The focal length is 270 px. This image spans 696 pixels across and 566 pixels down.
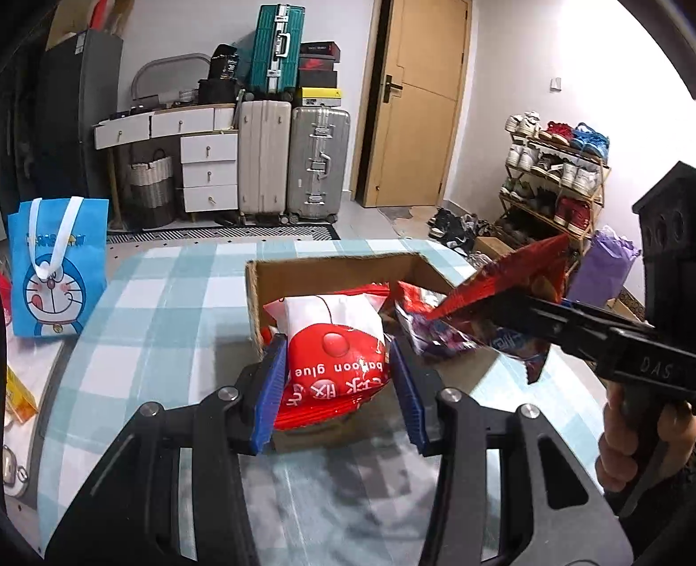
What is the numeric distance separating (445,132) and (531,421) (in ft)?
9.973

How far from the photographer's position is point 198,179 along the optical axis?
1.766 metres

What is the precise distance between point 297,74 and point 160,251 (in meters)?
1.767

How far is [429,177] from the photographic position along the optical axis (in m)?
2.711

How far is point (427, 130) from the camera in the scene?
7.788 ft

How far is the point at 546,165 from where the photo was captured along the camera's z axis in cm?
147.3

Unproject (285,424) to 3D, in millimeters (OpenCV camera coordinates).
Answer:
(-26, 59, 102)

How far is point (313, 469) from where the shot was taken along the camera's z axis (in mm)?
256

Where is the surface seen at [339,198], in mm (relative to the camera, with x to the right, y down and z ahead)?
(-70, -673, 2135)

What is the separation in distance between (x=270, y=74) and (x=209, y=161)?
0.787 metres

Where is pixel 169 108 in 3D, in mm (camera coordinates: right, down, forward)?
(-1310, -1272, 1392)

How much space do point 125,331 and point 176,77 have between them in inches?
86.59

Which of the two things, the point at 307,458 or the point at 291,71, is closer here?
the point at 307,458

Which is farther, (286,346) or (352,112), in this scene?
(352,112)

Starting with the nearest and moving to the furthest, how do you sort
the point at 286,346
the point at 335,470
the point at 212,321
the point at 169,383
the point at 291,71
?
the point at 286,346, the point at 335,470, the point at 169,383, the point at 212,321, the point at 291,71

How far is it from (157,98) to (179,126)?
46.8 cm

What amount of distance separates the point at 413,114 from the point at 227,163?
1755 mm

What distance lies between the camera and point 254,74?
1448mm

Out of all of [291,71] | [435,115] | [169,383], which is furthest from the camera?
[435,115]

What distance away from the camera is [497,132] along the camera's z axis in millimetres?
2077

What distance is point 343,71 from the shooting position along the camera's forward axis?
1.871 meters

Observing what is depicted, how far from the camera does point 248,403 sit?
72 millimetres

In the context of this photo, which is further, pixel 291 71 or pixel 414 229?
pixel 414 229
